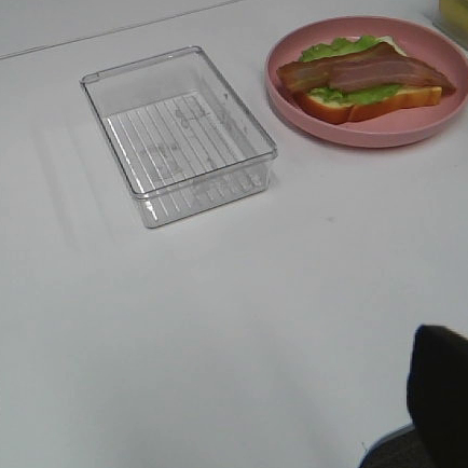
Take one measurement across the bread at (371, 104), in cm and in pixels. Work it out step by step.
True size ≈ 14.1 cm
Opposite edges: (302, 109), (439, 100)
Size in the image = √((439 - 302)² + (109 - 100)²) = 137 px
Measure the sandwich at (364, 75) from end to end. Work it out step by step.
True size ≈ 14.5 cm
Opposite edges: (289, 92), (425, 62)
Size in the image = √((425 - 289)² + (92 - 62)²) = 139 px
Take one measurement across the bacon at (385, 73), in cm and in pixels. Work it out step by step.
True size ≈ 11.3 cm
Opposite edges: (330, 73), (440, 73)
Size in the image = 440 - 330 = 110 px
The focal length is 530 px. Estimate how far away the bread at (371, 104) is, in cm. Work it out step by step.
Distance from the camera = focal length × true size / size in the image = 530 × 14.1 / 137 = 54.5 cm
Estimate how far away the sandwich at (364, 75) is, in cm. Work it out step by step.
Distance from the camera = focal length × true size / size in the image = 530 × 14.5 / 139 = 55.3 cm
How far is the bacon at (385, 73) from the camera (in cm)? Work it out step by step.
Distance from the camera = focal length × true size / size in the image = 530 × 11.3 / 110 = 54.4 cm
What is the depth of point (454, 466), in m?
0.104
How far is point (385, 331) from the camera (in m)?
0.394
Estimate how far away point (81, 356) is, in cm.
39.5
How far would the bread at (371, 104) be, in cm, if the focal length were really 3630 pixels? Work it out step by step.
Distance from the camera = focal length × true size / size in the image = 3630 × 14.1 / 137 = 373.6 cm
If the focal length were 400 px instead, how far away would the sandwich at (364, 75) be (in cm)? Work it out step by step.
Distance from the camera = focal length × true size / size in the image = 400 × 14.5 / 139 = 41.7 cm
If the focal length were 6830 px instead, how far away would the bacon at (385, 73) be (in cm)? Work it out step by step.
Distance from the camera = focal length × true size / size in the image = 6830 × 11.3 / 110 = 701.6 cm
